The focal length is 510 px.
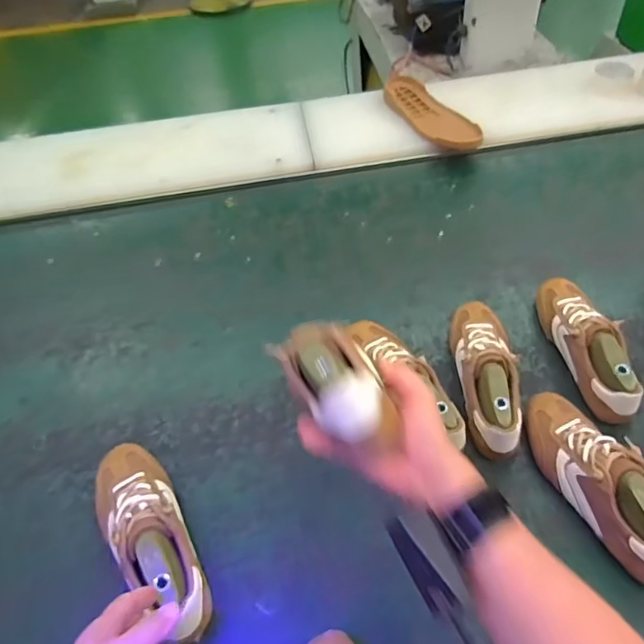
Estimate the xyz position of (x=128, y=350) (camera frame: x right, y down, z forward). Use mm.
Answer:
(-298, 42, 820)

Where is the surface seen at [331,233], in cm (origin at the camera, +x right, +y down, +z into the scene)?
(1.9, -16.2, 92.1)

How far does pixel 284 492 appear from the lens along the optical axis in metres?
0.665

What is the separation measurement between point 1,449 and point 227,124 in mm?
738

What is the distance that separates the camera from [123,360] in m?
0.807

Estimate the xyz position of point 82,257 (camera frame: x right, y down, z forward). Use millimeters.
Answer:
(-427, -118, 944)

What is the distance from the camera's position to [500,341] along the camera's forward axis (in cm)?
69.7

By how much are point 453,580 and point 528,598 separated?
0.052 metres

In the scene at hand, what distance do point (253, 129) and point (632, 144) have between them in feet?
2.700

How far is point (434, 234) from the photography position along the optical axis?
2.941 feet

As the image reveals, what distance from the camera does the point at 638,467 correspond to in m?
0.534

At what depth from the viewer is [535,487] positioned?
619 millimetres

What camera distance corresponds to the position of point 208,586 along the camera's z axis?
0.588 meters

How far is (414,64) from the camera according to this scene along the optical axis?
1.305 meters

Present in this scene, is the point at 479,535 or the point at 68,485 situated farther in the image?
the point at 68,485

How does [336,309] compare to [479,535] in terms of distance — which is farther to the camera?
[336,309]

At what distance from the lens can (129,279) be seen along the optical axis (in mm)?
912

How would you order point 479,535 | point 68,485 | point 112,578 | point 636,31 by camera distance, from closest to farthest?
1. point 479,535
2. point 112,578
3. point 68,485
4. point 636,31

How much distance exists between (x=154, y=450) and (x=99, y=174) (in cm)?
65.2

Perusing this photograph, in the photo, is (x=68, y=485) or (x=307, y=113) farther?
(x=307, y=113)

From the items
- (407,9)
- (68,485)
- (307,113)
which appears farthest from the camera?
(407,9)

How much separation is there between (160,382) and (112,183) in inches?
20.09

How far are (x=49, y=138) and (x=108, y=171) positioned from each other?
0.168 m
